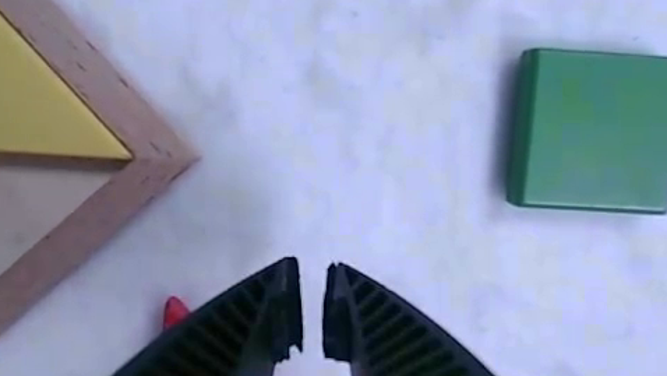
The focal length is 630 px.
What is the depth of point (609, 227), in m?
0.152
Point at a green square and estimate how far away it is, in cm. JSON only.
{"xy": [599, 129], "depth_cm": 13.8}
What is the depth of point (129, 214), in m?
0.138
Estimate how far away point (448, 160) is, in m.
0.148
